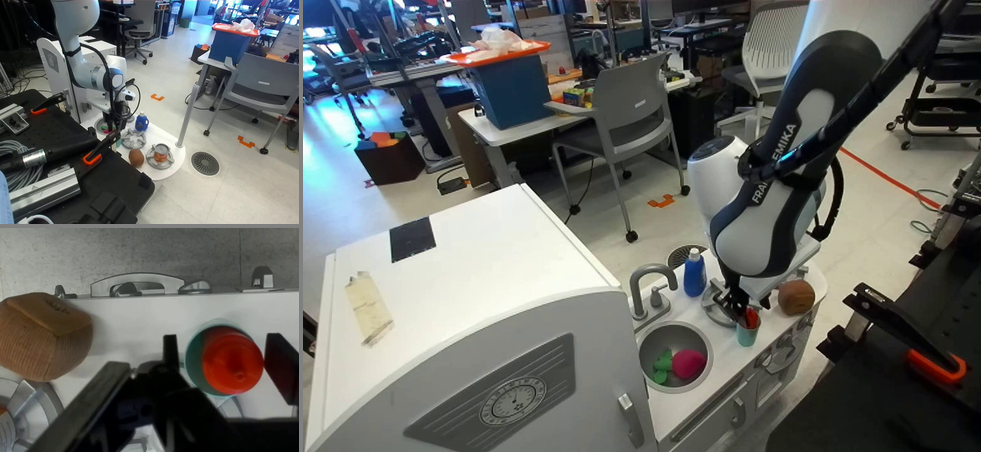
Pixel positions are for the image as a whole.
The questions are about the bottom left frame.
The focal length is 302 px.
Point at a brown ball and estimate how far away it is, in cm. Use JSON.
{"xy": [39, 336], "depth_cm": 21.5}
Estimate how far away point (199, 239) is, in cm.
70.4
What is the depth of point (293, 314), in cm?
25.1
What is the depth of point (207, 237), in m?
0.701
